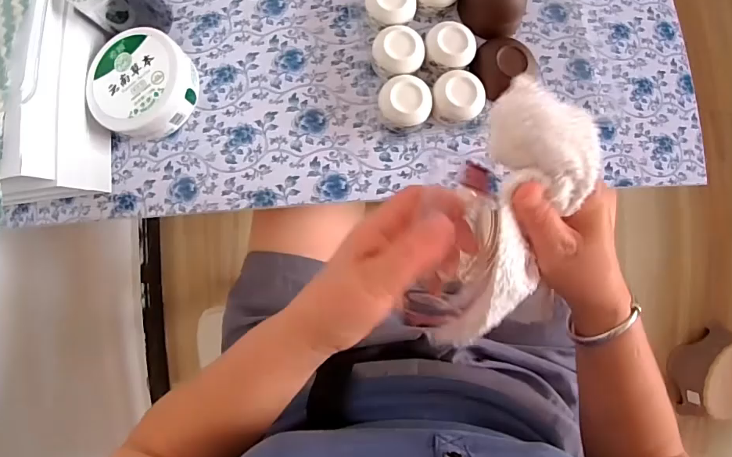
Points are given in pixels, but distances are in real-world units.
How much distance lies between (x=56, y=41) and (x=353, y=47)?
262 millimetres

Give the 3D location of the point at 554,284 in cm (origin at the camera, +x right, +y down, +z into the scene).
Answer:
(11.0, 3.2, 26.3)

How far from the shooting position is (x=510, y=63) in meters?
0.376

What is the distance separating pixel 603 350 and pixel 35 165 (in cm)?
41.9

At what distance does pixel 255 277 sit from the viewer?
0.450m

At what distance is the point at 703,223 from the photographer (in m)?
1.106

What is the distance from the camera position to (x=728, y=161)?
1146 mm

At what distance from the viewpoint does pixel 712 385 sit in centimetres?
89.5

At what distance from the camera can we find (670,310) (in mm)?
1095

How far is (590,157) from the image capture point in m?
0.227

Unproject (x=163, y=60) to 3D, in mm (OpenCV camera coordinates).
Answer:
(-168, -141, 358)

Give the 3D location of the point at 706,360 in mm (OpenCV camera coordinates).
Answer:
(900, 345, 996)

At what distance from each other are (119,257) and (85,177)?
0.538 metres

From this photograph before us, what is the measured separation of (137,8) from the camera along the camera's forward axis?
0.374 meters

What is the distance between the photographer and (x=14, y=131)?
0.903 ft

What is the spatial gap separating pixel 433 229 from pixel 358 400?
0.568ft

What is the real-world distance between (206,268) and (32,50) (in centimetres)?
77.5

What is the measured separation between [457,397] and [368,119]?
244mm
